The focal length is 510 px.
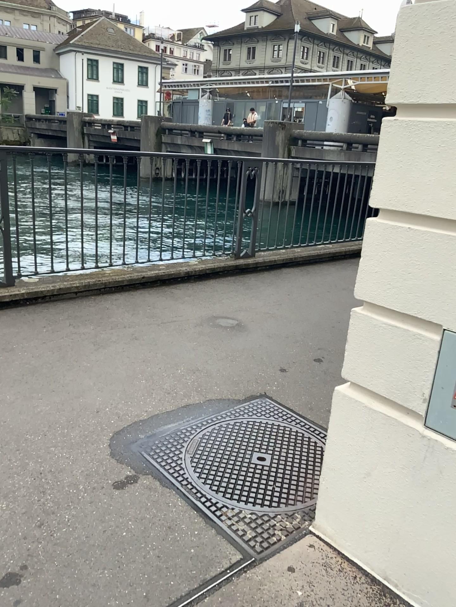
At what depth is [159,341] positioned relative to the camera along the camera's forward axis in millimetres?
3320

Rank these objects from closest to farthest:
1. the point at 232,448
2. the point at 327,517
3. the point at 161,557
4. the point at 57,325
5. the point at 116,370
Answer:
the point at 161,557 < the point at 327,517 < the point at 232,448 < the point at 116,370 < the point at 57,325

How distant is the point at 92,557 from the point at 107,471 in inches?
17.5

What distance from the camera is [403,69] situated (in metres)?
1.33

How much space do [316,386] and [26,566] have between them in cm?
177

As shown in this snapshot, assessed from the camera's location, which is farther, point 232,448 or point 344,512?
point 232,448

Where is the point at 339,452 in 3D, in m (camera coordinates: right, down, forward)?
(0.37, 0.51, 1.66)

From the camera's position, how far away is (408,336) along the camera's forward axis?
1.42m

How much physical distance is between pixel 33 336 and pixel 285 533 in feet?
7.03

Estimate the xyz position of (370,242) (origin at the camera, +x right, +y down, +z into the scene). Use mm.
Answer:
(417, -160, 1474)

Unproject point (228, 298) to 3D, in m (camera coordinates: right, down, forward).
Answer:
(0.01, 0.02, 4.28)

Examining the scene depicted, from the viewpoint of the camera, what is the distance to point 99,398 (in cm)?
257

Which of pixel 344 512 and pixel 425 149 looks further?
pixel 344 512

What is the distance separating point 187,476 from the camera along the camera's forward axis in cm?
204

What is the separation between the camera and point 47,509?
1804 millimetres

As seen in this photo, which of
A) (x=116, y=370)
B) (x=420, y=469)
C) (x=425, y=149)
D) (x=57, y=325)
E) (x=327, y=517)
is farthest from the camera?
(x=57, y=325)

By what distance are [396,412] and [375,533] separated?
42cm

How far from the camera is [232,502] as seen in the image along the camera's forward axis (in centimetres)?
190

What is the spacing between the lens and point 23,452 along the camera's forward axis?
2105 mm

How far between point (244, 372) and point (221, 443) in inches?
30.2

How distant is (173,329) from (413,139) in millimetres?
2458

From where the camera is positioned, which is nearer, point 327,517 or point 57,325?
point 327,517

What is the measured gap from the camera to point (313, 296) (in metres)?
4.53
